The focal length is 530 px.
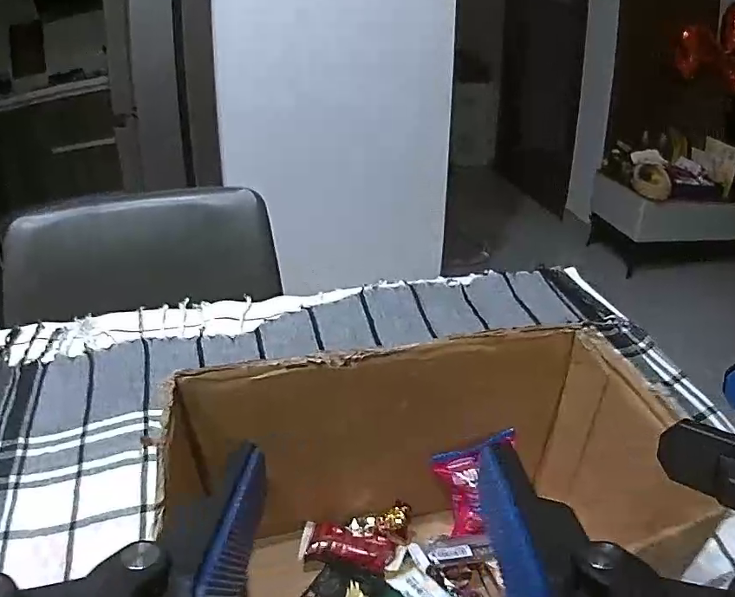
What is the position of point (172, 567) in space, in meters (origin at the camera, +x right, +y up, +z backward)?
(-0.033, -0.045, -0.076)

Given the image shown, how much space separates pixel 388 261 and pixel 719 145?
6.095 ft

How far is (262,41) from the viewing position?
112.9 centimetres

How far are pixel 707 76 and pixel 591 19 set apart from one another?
2.123ft

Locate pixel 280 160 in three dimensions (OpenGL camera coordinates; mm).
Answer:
(-218, 345, -1293)

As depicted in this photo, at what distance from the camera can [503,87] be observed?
127.98 inches

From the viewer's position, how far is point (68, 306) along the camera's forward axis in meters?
0.59

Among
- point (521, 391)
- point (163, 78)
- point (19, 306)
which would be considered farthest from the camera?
point (163, 78)

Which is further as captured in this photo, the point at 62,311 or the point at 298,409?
the point at 62,311

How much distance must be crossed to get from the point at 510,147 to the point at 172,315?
309.0 centimetres

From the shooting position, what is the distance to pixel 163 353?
0.52 m

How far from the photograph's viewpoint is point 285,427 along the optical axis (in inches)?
10.84

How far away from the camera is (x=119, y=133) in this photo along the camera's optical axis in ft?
4.59

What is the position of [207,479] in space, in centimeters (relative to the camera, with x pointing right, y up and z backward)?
(-9.0, -10.1, -27.8)

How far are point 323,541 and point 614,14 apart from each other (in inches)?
99.21

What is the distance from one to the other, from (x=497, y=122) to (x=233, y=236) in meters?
3.13

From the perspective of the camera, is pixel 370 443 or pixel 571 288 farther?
pixel 571 288

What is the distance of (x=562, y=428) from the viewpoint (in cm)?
31.6

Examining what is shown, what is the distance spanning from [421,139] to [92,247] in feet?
3.12

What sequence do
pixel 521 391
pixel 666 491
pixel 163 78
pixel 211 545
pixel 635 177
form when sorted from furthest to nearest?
1. pixel 635 177
2. pixel 163 78
3. pixel 521 391
4. pixel 666 491
5. pixel 211 545

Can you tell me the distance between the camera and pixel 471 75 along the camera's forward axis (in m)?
3.31

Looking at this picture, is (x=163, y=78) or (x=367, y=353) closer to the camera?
(x=367, y=353)

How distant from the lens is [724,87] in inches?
81.10
